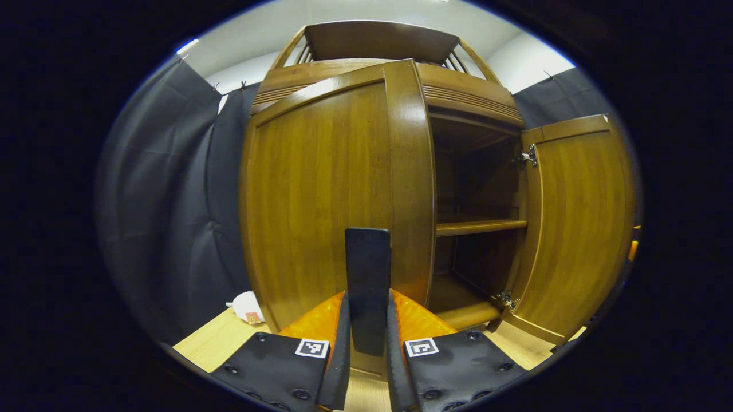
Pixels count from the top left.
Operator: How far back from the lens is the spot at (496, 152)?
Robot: 37.7 cm
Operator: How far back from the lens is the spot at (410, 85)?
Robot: 13.1 cm
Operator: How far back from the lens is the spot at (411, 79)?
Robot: 13.0 cm
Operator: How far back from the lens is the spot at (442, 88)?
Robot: 25.6 cm
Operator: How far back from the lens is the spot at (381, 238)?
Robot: 10.9 cm
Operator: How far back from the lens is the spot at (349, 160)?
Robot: 16.3 cm
